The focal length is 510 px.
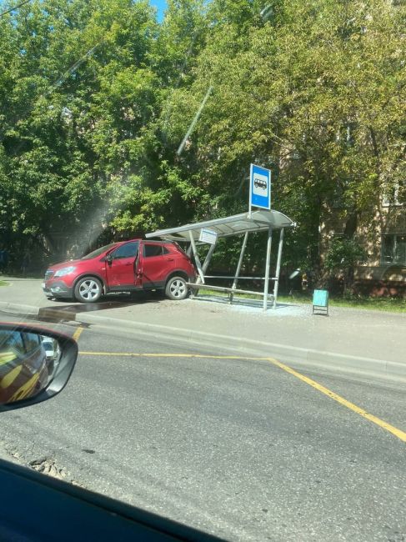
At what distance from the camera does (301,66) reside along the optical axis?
16312mm

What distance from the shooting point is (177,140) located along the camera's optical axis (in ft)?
69.8

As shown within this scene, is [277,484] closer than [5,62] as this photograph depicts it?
Yes

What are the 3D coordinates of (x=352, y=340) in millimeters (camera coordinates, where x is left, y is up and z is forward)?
(-2848, -1329, 9711)

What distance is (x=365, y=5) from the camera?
1634 cm

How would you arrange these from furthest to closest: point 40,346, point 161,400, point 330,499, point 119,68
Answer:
1. point 119,68
2. point 161,400
3. point 330,499
4. point 40,346

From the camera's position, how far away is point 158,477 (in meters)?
3.69

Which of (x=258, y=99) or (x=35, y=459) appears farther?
(x=258, y=99)

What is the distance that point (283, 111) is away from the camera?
1748cm

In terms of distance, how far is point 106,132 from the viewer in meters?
22.1

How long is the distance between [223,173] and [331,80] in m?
7.17

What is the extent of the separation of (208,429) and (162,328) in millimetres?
5869

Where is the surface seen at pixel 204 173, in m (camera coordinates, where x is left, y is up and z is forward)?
(-0.07, 4.29, 22.50)

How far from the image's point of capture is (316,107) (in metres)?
15.3

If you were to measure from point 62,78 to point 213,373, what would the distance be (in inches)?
820

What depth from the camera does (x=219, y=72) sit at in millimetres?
18141

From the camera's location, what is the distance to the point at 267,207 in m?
13.4

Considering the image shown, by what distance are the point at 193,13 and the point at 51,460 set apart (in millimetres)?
21830

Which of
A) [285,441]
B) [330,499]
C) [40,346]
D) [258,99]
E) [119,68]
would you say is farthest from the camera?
[119,68]

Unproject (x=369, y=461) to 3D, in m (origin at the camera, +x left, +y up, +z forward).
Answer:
(-1.35, -1.55, 4.13)

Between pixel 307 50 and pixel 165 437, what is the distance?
588 inches

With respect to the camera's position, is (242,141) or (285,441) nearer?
(285,441)

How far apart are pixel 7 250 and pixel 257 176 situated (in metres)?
22.7
